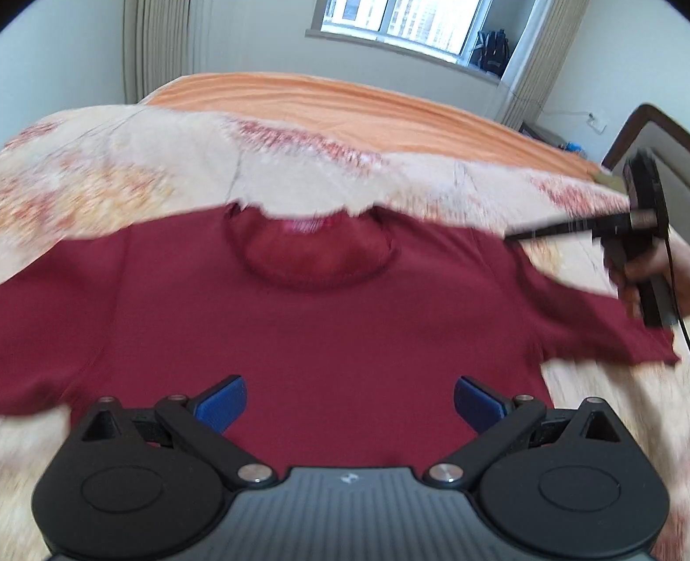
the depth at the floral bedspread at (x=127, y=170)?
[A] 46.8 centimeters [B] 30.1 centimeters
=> B
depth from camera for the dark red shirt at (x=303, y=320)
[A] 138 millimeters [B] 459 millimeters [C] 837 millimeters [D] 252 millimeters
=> D
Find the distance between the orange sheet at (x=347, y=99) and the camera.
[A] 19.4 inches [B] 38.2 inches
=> B
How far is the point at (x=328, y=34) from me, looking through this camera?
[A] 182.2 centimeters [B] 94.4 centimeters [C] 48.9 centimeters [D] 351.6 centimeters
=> A
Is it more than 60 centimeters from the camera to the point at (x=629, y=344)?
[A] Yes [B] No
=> B
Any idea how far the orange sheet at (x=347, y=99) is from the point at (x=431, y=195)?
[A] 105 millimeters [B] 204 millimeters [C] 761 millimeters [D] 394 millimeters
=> C
